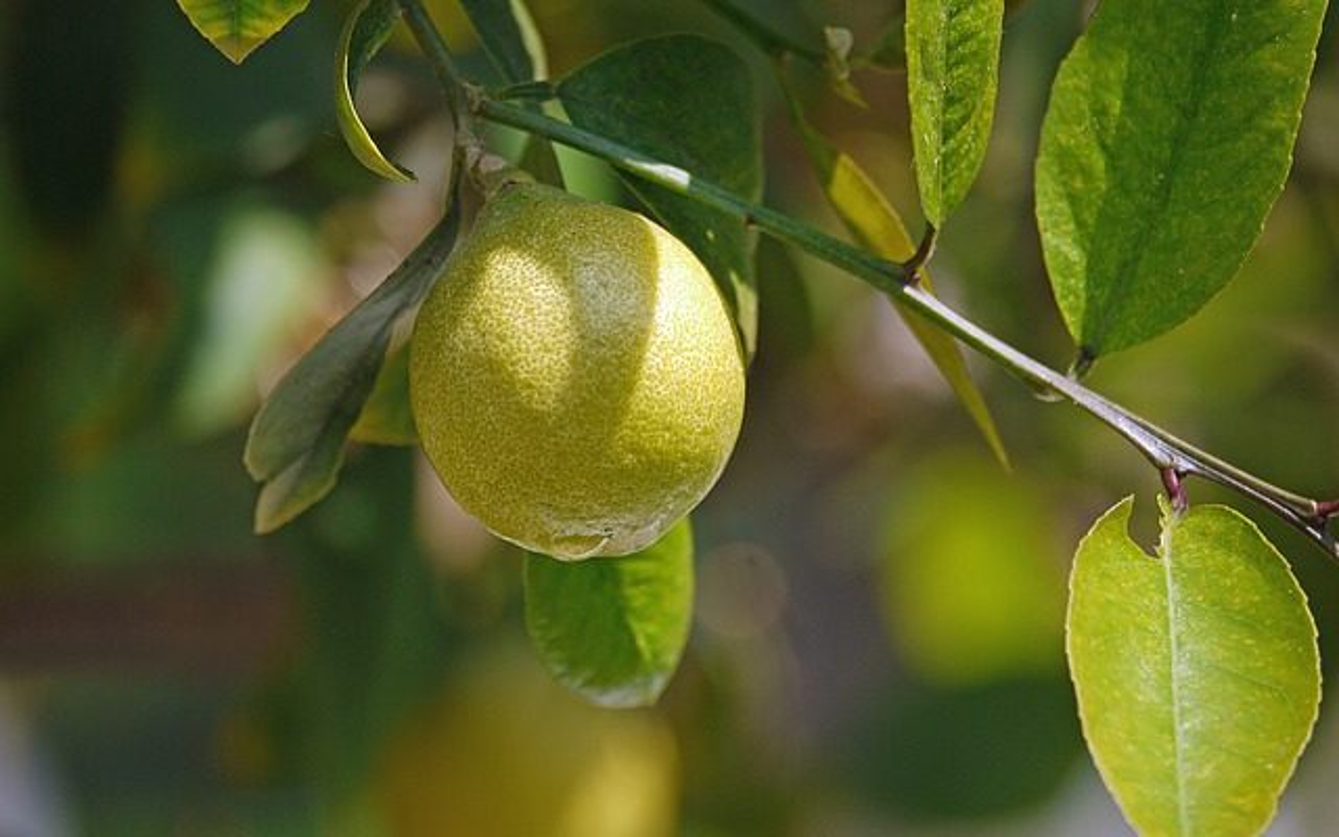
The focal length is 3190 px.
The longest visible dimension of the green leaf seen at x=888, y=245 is 3.2 in.
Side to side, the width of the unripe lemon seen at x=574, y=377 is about 2.1 in.
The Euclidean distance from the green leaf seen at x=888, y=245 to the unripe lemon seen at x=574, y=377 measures 3.8 in.
